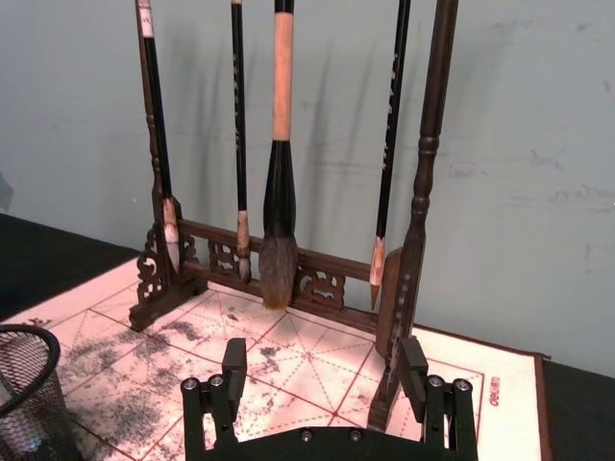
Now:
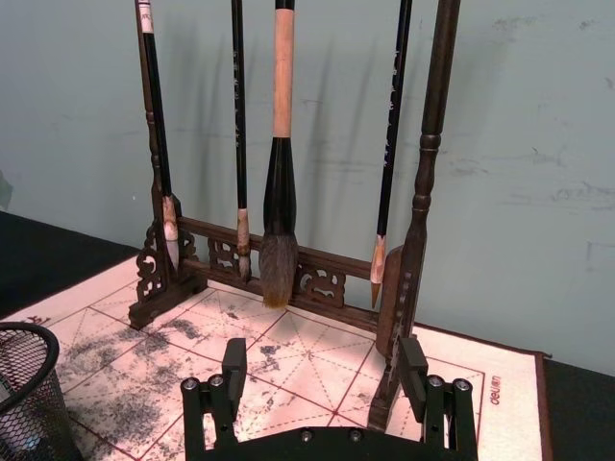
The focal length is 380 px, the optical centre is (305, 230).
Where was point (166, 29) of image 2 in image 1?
[167, 32]
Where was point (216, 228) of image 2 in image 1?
[216, 230]
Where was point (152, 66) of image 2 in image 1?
[152, 70]
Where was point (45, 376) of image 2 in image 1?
[46, 377]
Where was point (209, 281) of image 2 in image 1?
[210, 283]
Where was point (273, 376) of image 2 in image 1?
[273, 378]
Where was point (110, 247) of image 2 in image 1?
[111, 249]
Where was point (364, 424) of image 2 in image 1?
[364, 425]
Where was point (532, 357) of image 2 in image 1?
[532, 358]
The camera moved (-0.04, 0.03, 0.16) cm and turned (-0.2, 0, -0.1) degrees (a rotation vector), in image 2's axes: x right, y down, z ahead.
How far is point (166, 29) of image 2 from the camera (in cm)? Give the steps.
Same point in image 1: (167, 32)
Lens distortion: small
Corrected for the turn = (167, 32) rotated by (0.2, 0, 0.1) degrees = (167, 30)
Parallax in x = 167 - 166 = 1 px, too small to triangulate
Estimated depth ≈ 43.5 cm
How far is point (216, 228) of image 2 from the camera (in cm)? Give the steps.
Same point in image 1: (216, 230)
Lens distortion: small
Corrected for the turn = (216, 230) rotated by (0.2, 0, 0.1) degrees = (216, 229)
Parallax in y = 229 - 228 = 1 px, too small to triangulate
Estimated depth ≈ 35.6 cm
